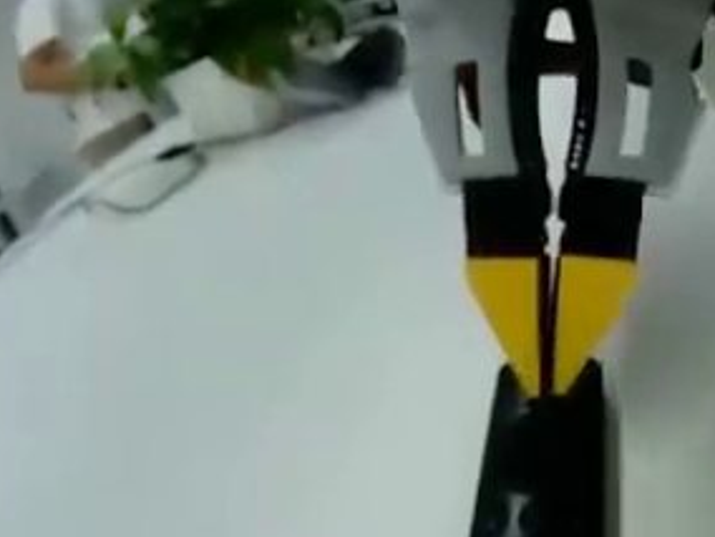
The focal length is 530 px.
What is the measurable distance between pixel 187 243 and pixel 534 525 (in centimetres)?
38.1

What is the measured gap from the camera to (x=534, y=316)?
148 millimetres

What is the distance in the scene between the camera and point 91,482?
230mm

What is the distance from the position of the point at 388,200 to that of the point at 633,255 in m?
0.248

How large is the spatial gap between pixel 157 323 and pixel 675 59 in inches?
12.40

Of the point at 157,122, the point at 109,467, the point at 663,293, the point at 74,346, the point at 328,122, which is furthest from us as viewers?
the point at 157,122

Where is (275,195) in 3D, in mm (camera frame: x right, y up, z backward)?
(-72, 65, -460)

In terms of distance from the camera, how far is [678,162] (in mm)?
126

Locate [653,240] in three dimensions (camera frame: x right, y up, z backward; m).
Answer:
(0.148, 0.021, -0.247)

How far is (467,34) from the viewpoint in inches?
5.36

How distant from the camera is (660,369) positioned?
0.566 ft

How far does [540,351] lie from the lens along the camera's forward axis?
0.501 feet

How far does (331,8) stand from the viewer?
2.261ft

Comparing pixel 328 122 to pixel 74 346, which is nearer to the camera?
pixel 74 346

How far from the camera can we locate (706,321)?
7.33 inches

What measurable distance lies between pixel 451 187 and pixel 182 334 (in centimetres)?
21.5

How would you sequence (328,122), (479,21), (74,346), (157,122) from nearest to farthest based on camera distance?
1. (479,21)
2. (74,346)
3. (328,122)
4. (157,122)

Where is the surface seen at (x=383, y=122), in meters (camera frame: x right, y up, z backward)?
(0.019, 0.157, -0.562)

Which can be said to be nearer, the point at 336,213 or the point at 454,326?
the point at 454,326

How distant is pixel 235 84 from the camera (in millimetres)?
673

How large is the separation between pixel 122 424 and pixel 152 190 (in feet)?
1.567

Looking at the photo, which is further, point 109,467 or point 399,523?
point 109,467

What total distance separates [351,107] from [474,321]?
1.673 feet
